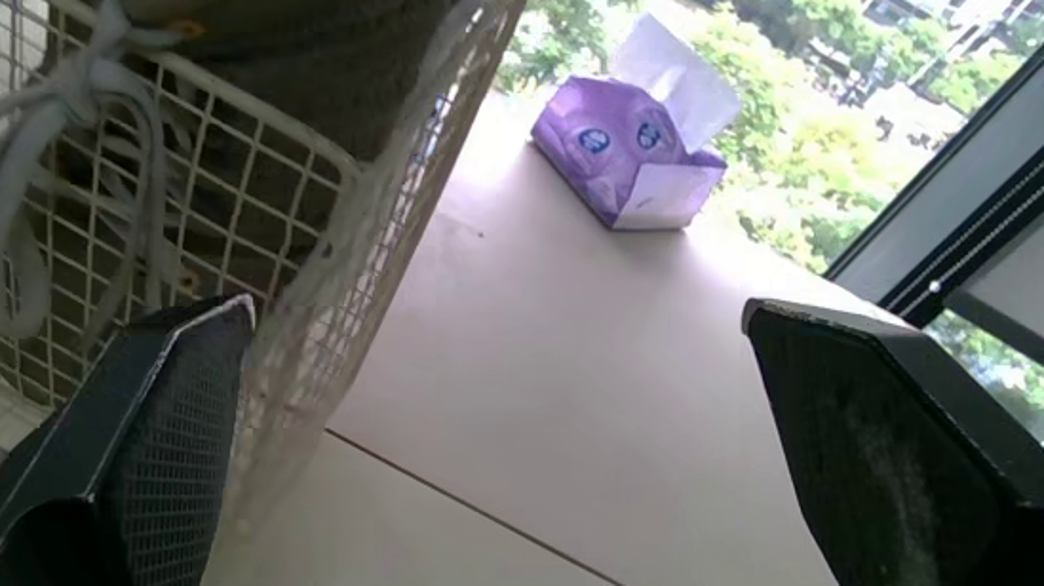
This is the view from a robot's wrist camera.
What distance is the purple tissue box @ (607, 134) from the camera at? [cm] ~49.0 centimetres
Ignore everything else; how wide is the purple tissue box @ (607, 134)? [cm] ~7.8 centimetres
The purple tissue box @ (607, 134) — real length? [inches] ~4.9 inches
